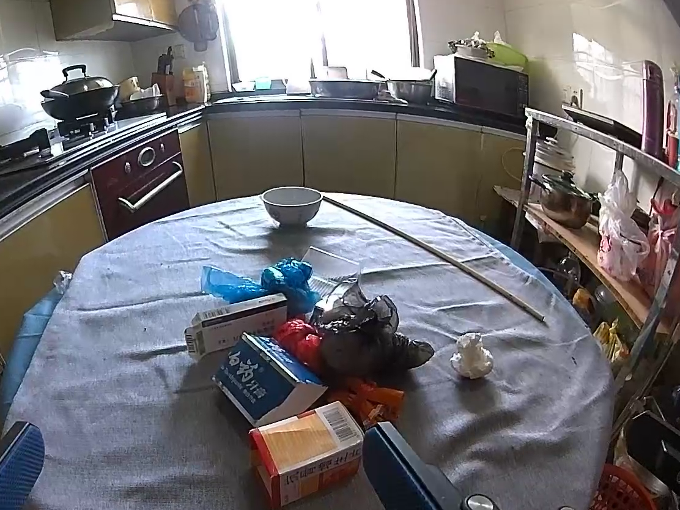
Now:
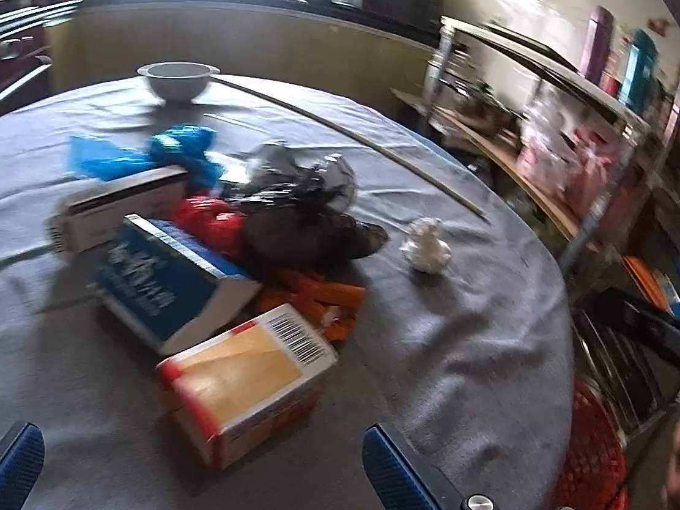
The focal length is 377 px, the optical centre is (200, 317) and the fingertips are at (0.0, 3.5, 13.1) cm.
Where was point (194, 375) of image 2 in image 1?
[269, 440]
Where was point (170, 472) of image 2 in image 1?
[247, 503]
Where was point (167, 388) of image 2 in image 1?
[253, 448]
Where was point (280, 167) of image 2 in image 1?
[352, 300]
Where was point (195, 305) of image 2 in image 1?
[279, 398]
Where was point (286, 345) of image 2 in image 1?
[331, 427]
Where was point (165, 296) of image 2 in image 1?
[260, 391]
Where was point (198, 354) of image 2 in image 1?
[274, 428]
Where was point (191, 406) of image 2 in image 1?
[263, 459]
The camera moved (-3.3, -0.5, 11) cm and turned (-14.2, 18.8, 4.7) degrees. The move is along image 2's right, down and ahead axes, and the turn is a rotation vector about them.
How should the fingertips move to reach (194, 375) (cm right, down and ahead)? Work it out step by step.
Match in image 1: (269, 440)
Lens distortion: too large to triangulate
Depth by eye ≈ 17.0 cm
Right of the camera = (x − centre x) × depth / focal length = (194 − 200) × 17.0 / 377 = -0.3 cm
Down from the camera = (y − centre y) × depth / focal length = (375 − 317) × 17.0 / 377 = 2.6 cm
From the fingertips = (right, down, depth) − fingertips = (-0.3, 2.6, 17.0) − (0.0, 3.5, 13.1) = (-0.3, -0.9, 3.9) cm
Between the fingers? no
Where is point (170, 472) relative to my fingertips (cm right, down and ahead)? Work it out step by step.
Match in image 1: (247, 503)
Lens distortion: too large to triangulate
Depth by eye ≈ 18.7 cm
Right of the camera ≈ -1.6 cm
Down from the camera ≈ 8.2 cm
From the fingertips = (right, down, depth) − fingertips = (-1.6, 8.2, 18.7) − (0.0, 3.5, 13.1) = (-1.6, 4.7, 5.6) cm
Between the fingers? no
